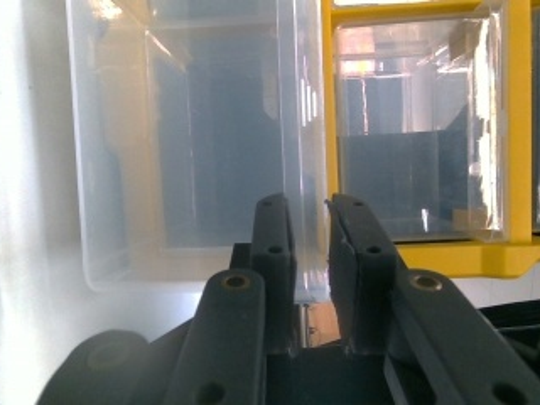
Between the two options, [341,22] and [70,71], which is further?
[341,22]

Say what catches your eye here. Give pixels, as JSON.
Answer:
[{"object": "clear drawer", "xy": [174, 144]}]

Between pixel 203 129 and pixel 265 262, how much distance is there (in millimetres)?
108

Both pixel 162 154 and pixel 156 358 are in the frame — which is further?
pixel 162 154

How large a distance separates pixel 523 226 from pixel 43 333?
0.719 feet

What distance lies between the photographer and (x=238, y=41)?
0.162 metres

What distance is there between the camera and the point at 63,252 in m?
0.152

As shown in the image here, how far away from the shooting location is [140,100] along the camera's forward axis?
0.542 ft

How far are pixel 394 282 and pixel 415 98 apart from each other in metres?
0.144

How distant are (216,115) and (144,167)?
0.041m

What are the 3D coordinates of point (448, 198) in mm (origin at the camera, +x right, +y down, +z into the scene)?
(93, -2, 189)

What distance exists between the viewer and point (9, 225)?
0.126 metres

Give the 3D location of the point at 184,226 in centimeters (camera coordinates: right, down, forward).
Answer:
(-4.0, 1.2, 17.6)

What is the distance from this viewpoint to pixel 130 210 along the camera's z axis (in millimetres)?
169

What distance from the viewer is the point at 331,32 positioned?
0.181 metres

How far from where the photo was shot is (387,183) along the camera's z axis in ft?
0.626

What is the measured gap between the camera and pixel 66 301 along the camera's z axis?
152mm

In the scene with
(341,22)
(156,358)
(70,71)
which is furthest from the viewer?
(341,22)
